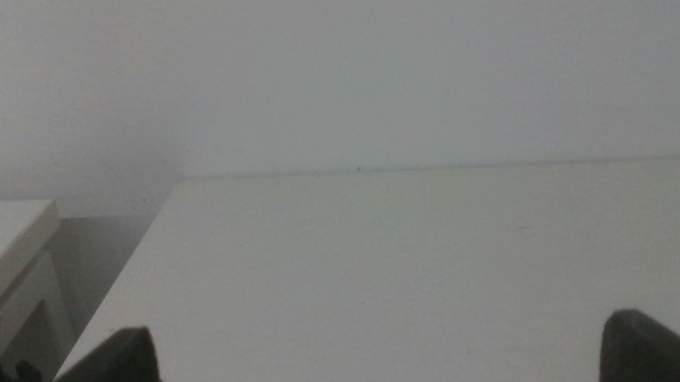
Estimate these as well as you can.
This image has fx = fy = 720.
Of the spot at pixel (x=287, y=226) and the spot at pixel (x=90, y=381), the more distant from the viewpoint is the spot at pixel (x=287, y=226).
Of the two, the spot at pixel (x=149, y=213) and the spot at pixel (x=472, y=21), the one nearest the camera is the spot at pixel (x=472, y=21).
The camera is separated from the spot at pixel (x=280, y=8) by 58.7 centimetres.
The range from the camera to the spot at pixel (x=546, y=10) is 56.7 centimetres.
